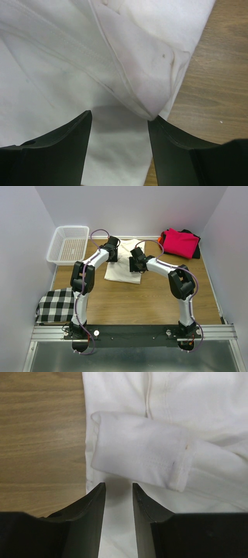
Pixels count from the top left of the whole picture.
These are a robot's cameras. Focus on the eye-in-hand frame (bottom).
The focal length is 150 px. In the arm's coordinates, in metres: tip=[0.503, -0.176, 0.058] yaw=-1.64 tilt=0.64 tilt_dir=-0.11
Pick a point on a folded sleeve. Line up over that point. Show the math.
Folded sleeve: pixel (143, 449)
Going straight down, the gripper lands at: (118, 477)
Error right in the picture ≈ 0.025 m
Error up in the picture ≈ 0.035 m
Picture right, in the arm's axes = (cos(yaw), sin(yaw)) = (cos(-1.64), sin(-1.64)) = (-0.069, -0.998)
Picture up, in the arm's axes = (-sin(yaw), cos(yaw)) = (0.998, -0.069)
Move = error right × picture right + error up × picture up = 0.025 × (-0.069, -0.998) + 0.035 × (0.998, -0.069) = (0.033, -0.027) m
Target = tip + move = (0.503, -0.176) + (0.033, -0.027) = (0.536, -0.203) m
Distance to move = √(0.033² + (-0.027)²) = 0.043 m
Lined up to begin with (within 0.02 m)? 0.043 ≥ 0.02, so no
